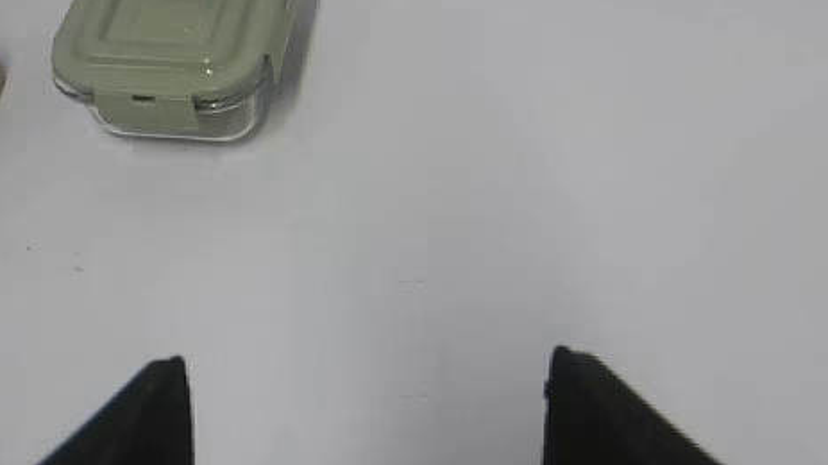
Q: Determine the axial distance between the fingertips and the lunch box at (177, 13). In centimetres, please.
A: 32.5 cm
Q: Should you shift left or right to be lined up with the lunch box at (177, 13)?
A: left
